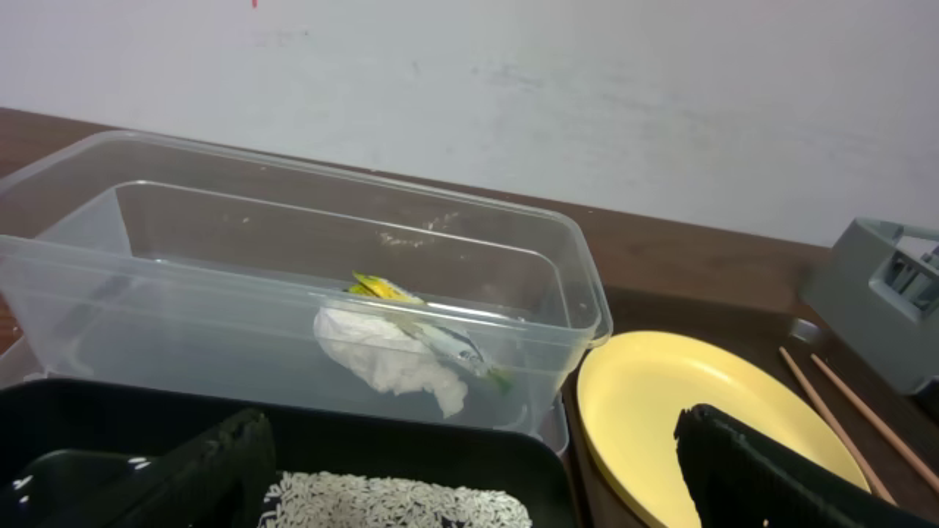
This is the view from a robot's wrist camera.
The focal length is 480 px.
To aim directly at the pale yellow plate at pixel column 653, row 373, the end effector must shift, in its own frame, down.
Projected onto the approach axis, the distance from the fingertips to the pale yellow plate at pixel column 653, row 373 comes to 22.2 cm.
